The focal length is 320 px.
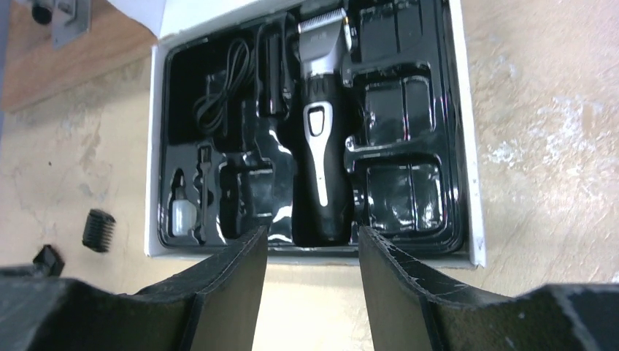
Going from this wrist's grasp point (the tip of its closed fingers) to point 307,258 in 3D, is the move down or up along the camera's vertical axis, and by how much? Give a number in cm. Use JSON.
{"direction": "down", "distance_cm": 2.8}

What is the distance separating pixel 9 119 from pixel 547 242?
2.657 ft

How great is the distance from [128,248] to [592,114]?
470 mm

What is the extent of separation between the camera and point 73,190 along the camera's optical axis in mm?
456

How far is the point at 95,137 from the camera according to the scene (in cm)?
44.5

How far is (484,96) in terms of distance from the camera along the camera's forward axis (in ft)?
0.761

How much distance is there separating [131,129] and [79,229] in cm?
16.5

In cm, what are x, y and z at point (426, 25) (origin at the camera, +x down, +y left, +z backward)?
(-9.9, -7.1, -20.2)

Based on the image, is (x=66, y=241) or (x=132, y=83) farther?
(x=66, y=241)

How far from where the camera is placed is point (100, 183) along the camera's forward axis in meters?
0.428

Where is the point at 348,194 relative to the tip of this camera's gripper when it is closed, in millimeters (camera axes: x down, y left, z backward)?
(-16, -26, -79)

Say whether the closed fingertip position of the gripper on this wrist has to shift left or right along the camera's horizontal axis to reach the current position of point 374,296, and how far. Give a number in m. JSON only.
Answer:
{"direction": "right", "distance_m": 0.022}

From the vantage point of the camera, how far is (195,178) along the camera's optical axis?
0.917 feet

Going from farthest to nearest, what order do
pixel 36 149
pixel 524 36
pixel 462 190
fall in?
pixel 36 149 > pixel 524 36 > pixel 462 190

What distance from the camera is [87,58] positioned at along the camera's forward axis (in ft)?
1.492

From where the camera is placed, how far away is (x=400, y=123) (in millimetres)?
212

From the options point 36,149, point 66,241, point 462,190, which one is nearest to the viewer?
point 462,190

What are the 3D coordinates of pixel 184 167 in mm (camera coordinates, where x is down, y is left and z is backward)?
(-12, 119, -286)

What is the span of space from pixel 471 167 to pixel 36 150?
0.643 m

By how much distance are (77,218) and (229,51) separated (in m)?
0.346

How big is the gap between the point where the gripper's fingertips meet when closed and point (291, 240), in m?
0.084

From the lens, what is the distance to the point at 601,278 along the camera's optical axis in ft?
0.633

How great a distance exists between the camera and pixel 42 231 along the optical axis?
480 millimetres

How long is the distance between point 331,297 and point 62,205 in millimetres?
440

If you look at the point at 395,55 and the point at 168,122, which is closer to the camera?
the point at 395,55

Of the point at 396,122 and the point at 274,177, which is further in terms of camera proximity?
the point at 274,177

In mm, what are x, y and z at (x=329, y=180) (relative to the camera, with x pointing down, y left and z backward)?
(1, -10, -229)
